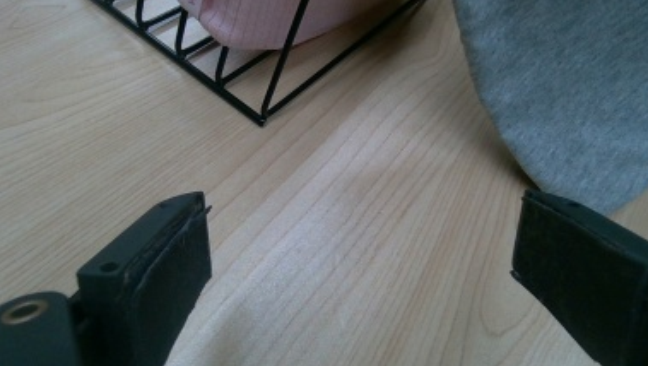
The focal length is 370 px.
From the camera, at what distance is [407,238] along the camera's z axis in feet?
0.56

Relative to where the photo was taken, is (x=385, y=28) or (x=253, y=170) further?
(x=385, y=28)

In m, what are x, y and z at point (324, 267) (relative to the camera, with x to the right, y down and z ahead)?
(0.000, 0.036, 0.158)

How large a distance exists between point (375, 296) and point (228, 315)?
6.0cm

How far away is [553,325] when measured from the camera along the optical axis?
0.16m

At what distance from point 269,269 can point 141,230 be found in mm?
85

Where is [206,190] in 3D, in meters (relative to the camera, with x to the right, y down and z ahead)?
(-0.054, 0.004, 0.169)

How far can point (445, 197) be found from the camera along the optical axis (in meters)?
0.19

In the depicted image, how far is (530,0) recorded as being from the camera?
0.16 metres

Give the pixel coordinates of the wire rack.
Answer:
[240, 77]

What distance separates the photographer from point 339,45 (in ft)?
0.77

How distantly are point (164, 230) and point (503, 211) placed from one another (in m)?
0.17

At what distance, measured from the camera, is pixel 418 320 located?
0.15m

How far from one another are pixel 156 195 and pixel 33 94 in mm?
86

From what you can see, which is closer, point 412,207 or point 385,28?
point 412,207

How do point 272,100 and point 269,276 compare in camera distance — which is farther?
point 272,100

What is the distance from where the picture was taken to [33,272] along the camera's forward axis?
0.14 m

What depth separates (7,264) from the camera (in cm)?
14.0
